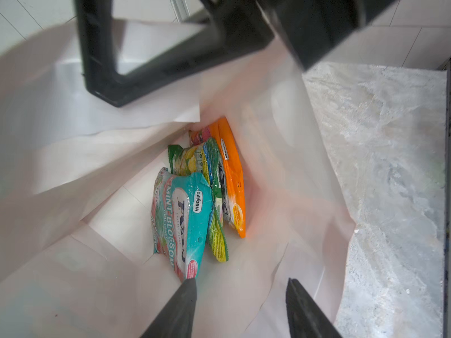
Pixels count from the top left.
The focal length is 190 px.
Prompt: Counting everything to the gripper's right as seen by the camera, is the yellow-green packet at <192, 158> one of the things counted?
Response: no

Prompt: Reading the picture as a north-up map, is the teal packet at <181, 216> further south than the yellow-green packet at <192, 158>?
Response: yes

